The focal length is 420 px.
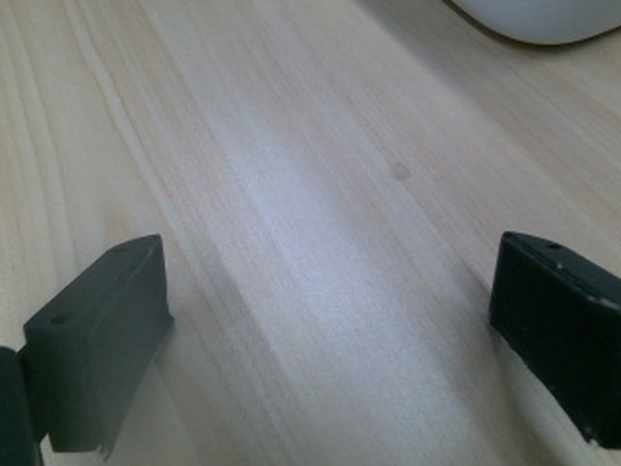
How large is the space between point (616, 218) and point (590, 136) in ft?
0.096

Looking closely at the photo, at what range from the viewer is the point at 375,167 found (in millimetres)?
125

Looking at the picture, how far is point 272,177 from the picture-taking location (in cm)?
12.3

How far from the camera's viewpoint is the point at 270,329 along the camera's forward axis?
4.00 inches

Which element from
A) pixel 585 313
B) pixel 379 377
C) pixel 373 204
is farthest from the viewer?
pixel 373 204

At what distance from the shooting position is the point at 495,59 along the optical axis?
0.149 meters

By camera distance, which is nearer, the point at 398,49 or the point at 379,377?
the point at 379,377

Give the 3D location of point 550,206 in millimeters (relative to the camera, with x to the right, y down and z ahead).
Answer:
(66, -7, 120)

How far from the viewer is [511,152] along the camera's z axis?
129 mm

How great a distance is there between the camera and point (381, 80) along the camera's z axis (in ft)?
0.470

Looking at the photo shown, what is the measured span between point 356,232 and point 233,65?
0.253ft

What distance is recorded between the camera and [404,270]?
4.31 inches

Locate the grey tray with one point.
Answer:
(561,14)

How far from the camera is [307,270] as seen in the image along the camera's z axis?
0.358 ft

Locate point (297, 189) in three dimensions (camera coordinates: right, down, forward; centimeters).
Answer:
(-0.4, -1.3, 12.1)

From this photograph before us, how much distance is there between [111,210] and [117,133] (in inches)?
1.16

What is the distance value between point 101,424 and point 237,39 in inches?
5.27

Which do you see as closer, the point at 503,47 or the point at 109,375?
the point at 109,375
